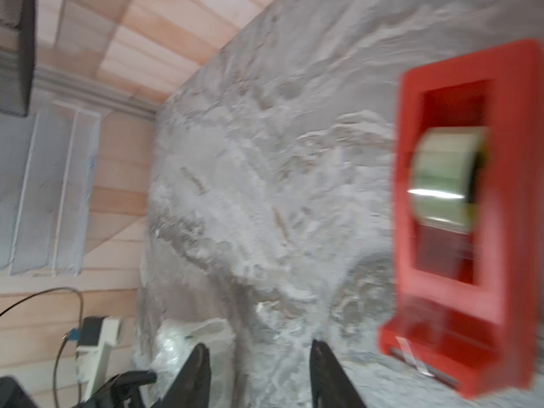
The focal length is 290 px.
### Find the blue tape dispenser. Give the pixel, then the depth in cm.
I can't tell, because I don't see any blue tape dispenser.

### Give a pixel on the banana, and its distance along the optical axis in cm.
I don't see the banana anywhere in the frame.

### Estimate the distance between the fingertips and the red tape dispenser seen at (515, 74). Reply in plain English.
roughly 15.1 centimeters

